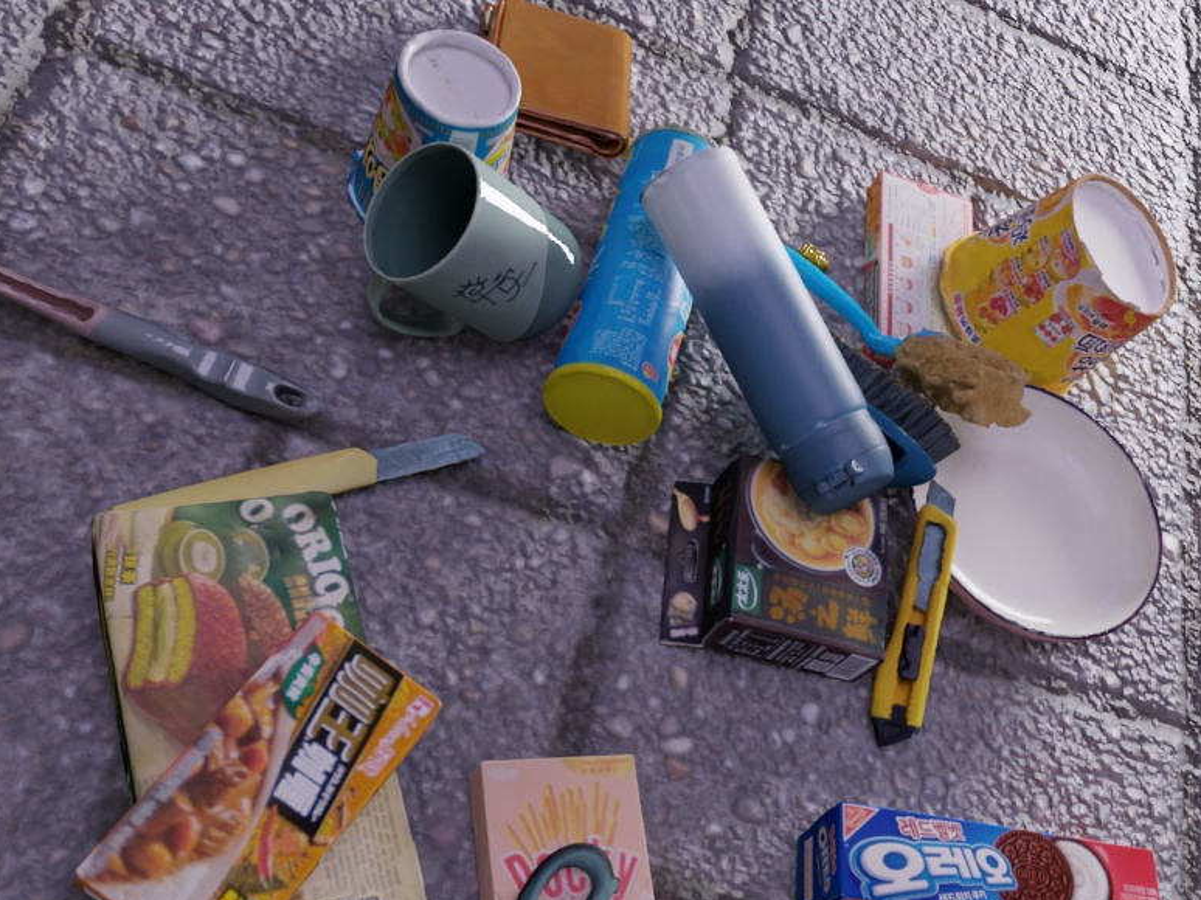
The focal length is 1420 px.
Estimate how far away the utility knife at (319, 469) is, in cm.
76.9
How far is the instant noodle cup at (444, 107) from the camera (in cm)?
85.0
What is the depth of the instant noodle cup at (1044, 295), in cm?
98.5
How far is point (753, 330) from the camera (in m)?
0.80
